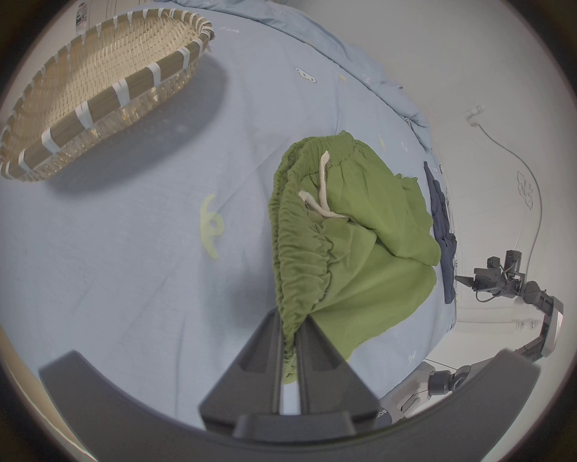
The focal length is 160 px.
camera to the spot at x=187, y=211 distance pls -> 11.6 cm
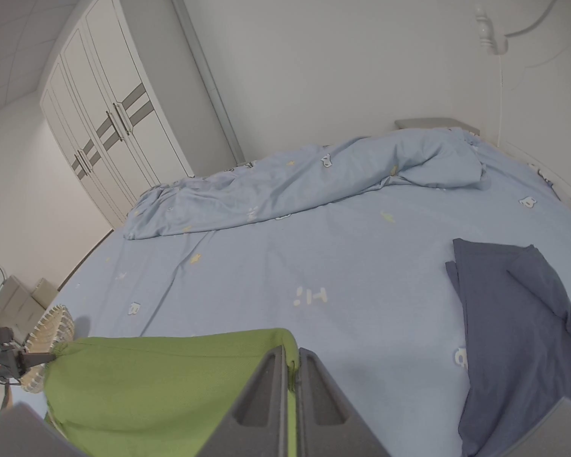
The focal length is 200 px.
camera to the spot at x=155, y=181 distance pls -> 122.9 cm
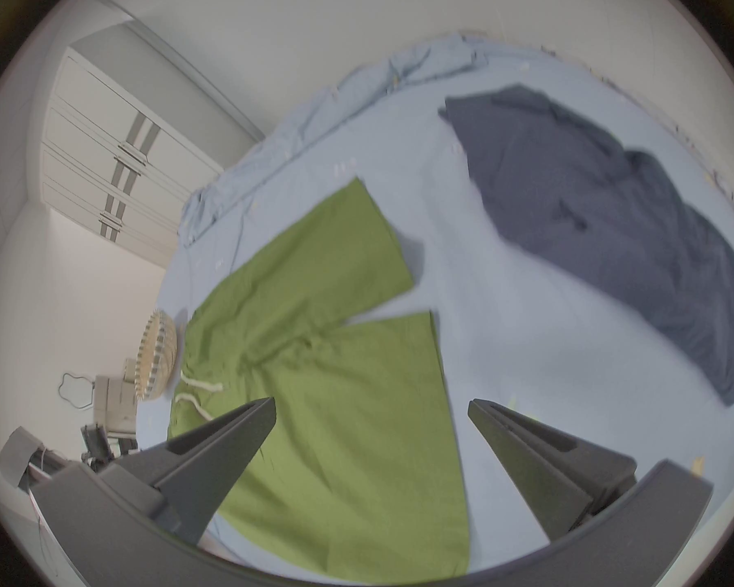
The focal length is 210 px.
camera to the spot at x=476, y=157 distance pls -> 23.2 cm
